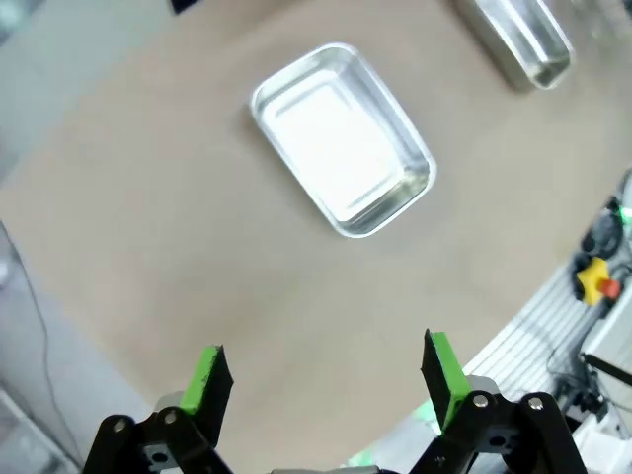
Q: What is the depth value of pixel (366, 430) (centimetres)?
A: I'd estimate 45.6 cm.
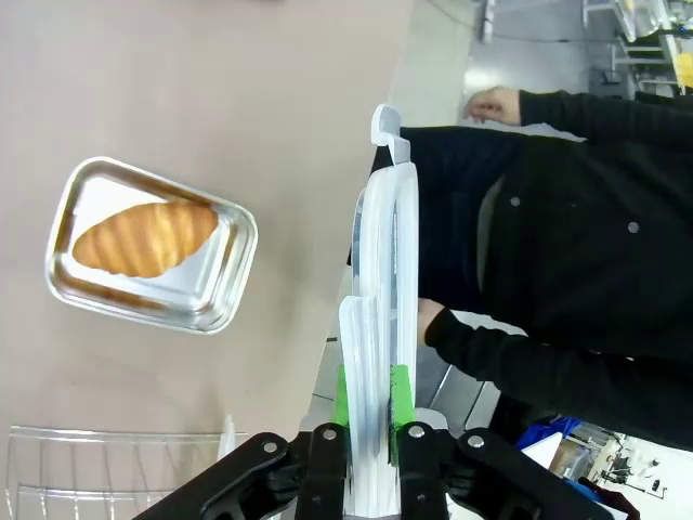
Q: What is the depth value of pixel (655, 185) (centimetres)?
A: I'd estimate 39.2 cm.
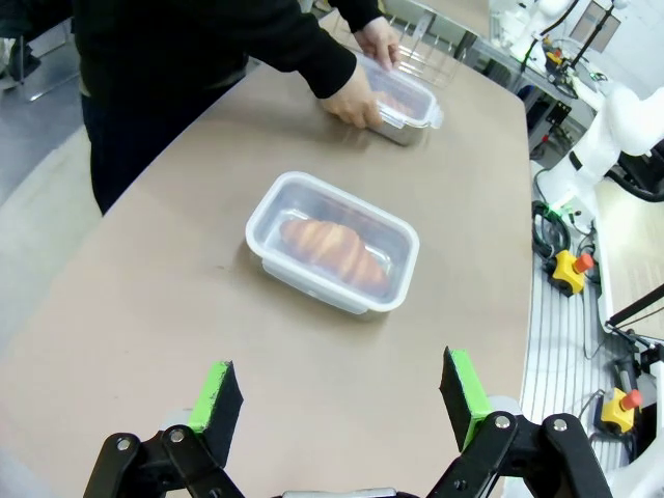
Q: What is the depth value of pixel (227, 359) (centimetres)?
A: I'd estimate 37.9 cm.
